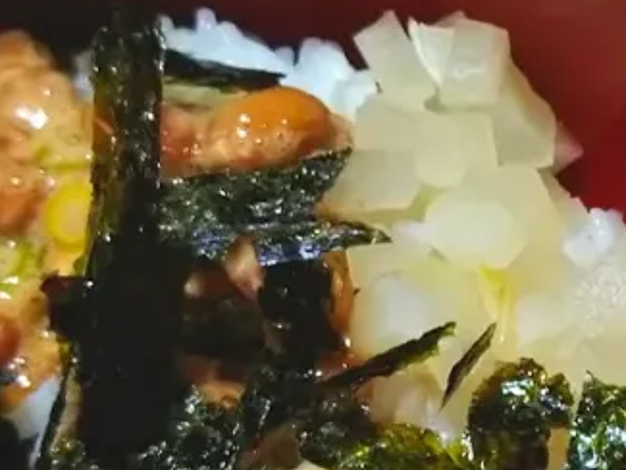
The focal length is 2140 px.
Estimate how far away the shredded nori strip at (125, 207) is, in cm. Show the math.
Opposite edges: (128, 9), (128, 456)
Physical span ≈ 5.1 cm
Span in pixels = 456 − 9 = 447 px
Distance from the camera = focal length × physical span ÷ span in pixels = 2140 × 5.1 ÷ 447 = 24.4 cm
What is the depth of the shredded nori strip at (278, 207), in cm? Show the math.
Opposite edges: (159, 196), (345, 164)
Physical span ≈ 2.2 cm
Span in pixels = √((345 − 159)² + (196 − 164)²) = 189 px
Distance from the camera = focal length × physical span ÷ span in pixels = 2140 × 2.2 ÷ 189 = 24.9 cm
